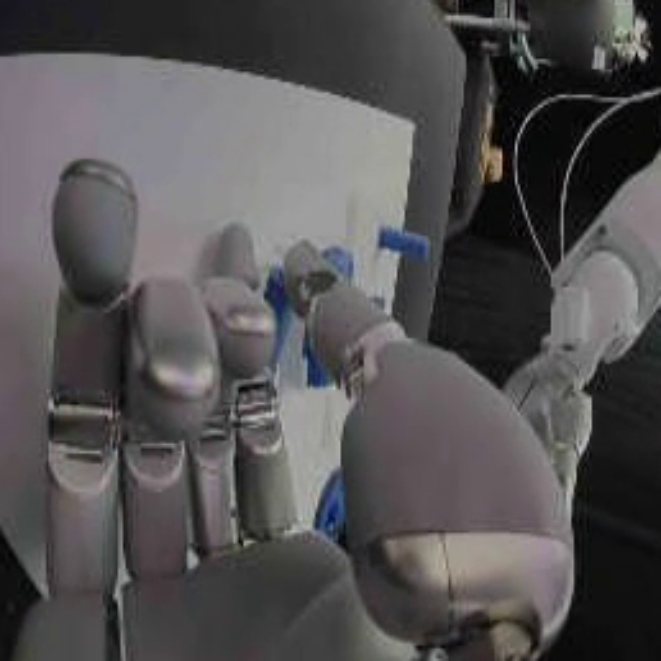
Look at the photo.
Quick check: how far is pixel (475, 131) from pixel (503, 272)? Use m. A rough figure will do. 1.2
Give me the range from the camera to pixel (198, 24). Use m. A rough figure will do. 0.1
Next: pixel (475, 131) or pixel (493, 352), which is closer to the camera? pixel (475, 131)
